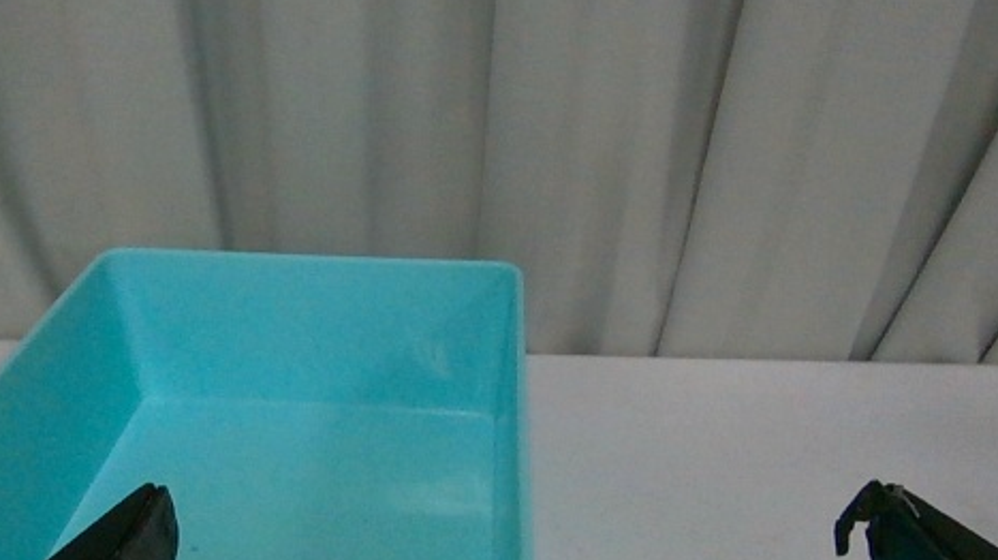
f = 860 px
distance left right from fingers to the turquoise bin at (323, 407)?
73 mm to the left
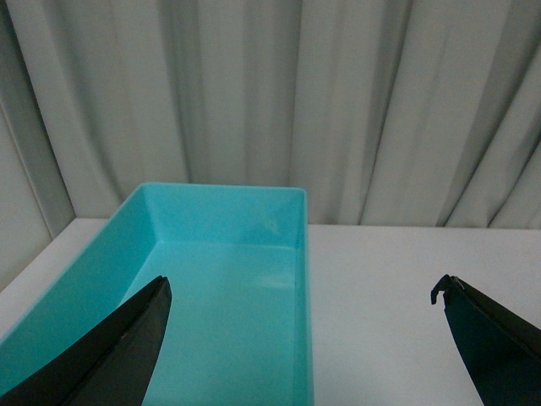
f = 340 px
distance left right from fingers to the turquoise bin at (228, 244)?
73 mm to the left
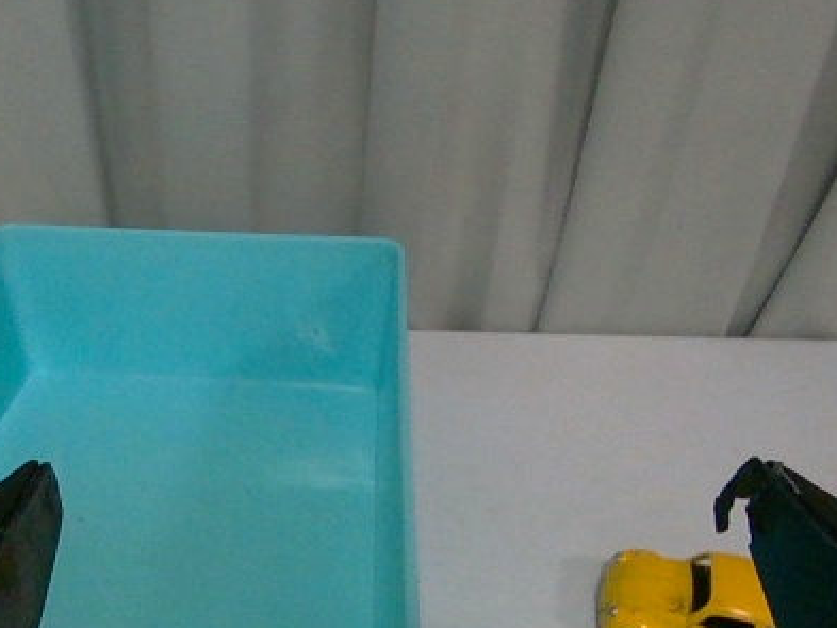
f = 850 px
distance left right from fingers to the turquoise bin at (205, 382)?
74 mm to the left
